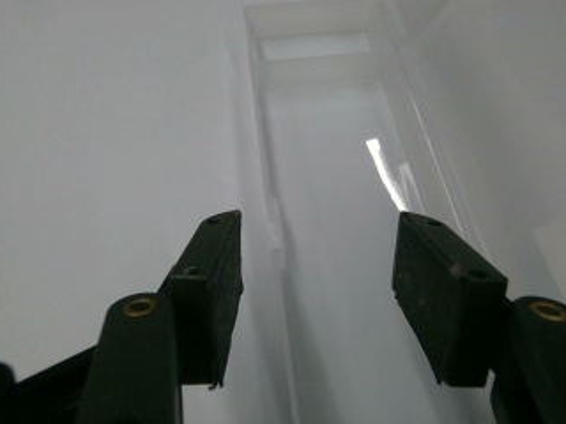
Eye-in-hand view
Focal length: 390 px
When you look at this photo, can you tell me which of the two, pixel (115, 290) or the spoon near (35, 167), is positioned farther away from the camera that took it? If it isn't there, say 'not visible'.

not visible

What's the distance to pixel (510, 281) from the camera position? Roughly is fine.

154 millimeters.

Find the box. Give the pixel, then the depth in mm. If it isn't there, say 'not visible'.

(340, 159), 180 millimeters

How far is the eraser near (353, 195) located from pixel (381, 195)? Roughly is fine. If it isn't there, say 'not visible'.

not visible

Which of these is closer to the viewer: pixel (253, 195) or pixel (262, 352)?

Pixel (262, 352).

